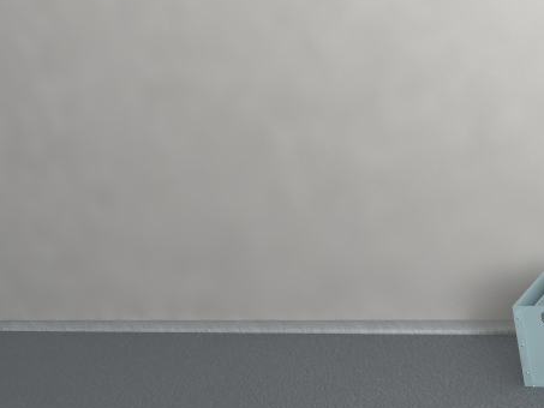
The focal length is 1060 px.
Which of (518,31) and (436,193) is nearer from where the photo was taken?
(518,31)

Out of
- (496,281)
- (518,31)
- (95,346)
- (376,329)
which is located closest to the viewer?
(518,31)

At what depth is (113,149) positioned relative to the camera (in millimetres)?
3325

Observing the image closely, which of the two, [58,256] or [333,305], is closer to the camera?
[333,305]

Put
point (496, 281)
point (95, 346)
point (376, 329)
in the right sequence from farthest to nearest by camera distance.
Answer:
point (95, 346)
point (376, 329)
point (496, 281)

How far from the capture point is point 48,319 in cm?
368

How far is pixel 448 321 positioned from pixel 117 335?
1.13 m

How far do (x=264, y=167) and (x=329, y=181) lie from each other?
0.21 m

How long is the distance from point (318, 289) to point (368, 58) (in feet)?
2.29

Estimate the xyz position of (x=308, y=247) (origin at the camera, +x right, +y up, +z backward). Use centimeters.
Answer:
(10, -13, -307)

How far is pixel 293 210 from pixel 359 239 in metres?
0.21

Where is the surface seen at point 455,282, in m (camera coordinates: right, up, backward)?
(0.49, -0.21, -2.87)

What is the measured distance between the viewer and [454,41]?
8.83 ft

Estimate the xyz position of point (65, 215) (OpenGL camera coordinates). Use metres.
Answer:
(-0.69, -0.04, -3.51)

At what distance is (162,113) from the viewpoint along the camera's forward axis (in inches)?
126

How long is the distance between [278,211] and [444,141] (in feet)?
1.83

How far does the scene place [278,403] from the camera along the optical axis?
104 inches

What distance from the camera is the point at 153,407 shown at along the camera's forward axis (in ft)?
9.09

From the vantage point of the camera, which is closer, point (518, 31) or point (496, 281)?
point (518, 31)

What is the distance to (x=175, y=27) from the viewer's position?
10.1 ft

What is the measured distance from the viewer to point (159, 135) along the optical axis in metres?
3.22

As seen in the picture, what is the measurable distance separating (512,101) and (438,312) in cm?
62

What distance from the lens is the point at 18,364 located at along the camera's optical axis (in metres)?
3.35
